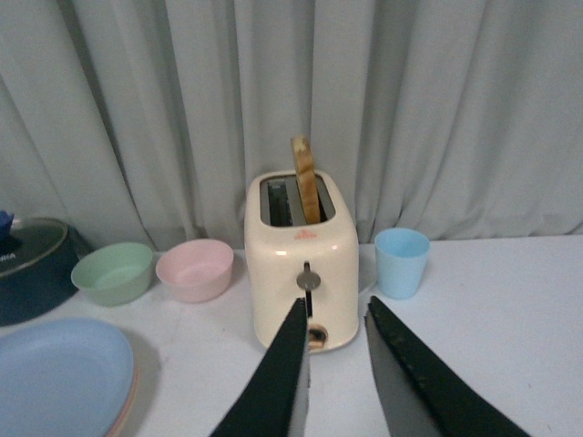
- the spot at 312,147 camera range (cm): 52.4
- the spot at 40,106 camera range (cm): 48.3
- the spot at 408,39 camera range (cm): 45.5
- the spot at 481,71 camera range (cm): 46.9
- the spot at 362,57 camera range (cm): 44.6
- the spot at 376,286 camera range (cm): 55.4
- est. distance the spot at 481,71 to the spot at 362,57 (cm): 16.2
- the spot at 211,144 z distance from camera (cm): 51.8
